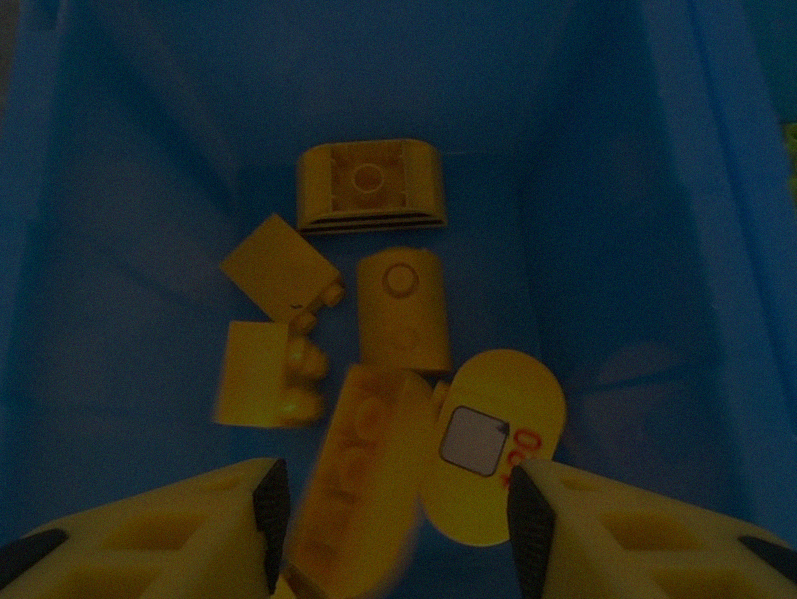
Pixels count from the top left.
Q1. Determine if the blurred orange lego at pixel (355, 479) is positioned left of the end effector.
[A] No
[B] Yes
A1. [B] Yes

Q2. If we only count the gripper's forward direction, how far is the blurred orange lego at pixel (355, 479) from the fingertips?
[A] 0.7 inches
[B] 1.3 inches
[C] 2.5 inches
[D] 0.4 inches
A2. [B] 1.3 inches

